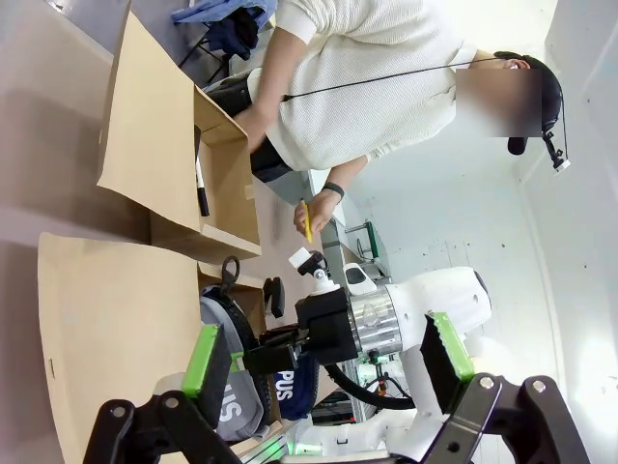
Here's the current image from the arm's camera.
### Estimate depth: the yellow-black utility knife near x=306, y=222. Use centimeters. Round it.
~100 cm

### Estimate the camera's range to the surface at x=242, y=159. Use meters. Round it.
~0.64 m

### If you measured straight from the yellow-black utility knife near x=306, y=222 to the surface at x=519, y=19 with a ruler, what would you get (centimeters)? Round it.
~250 cm

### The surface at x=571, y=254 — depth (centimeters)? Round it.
~245 cm

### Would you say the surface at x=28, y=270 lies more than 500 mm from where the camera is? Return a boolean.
false

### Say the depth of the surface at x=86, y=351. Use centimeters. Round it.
~23 cm

